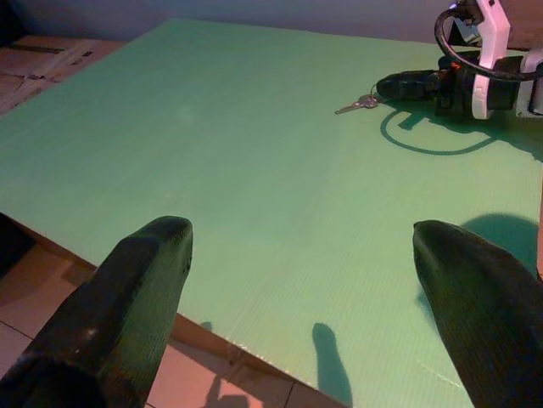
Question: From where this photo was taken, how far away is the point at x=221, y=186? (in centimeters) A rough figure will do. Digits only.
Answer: 33

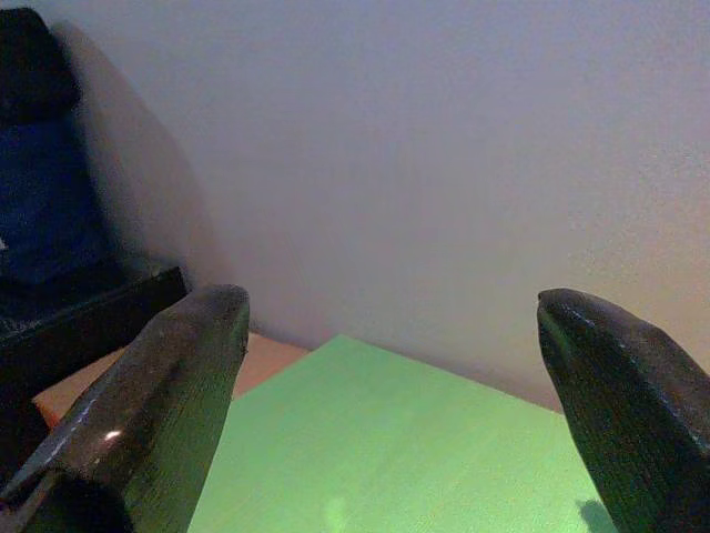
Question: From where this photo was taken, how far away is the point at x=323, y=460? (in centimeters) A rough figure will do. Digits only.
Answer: 50

